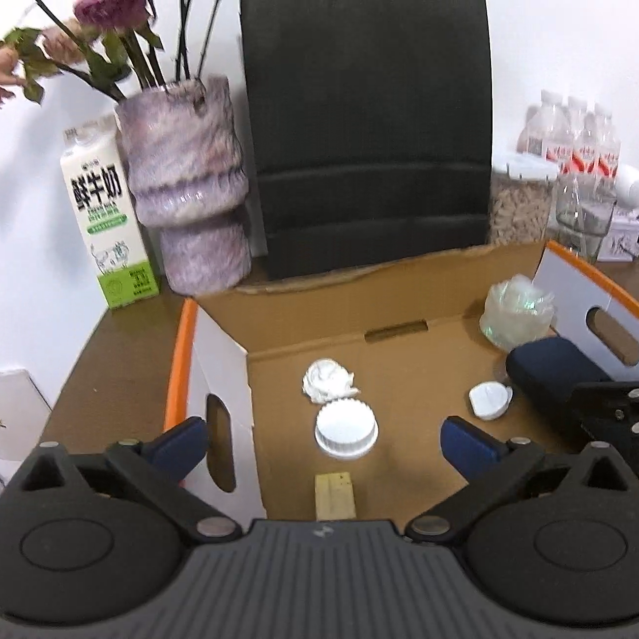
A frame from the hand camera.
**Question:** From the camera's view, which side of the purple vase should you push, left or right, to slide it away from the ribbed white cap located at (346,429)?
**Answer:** right

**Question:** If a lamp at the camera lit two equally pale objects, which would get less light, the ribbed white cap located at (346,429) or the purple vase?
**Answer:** the purple vase

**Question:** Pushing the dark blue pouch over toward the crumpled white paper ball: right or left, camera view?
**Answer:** left

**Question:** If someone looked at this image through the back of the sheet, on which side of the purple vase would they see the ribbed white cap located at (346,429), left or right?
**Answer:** left

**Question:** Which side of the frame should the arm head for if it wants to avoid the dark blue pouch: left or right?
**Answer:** left

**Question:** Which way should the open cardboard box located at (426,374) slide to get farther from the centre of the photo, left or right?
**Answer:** right

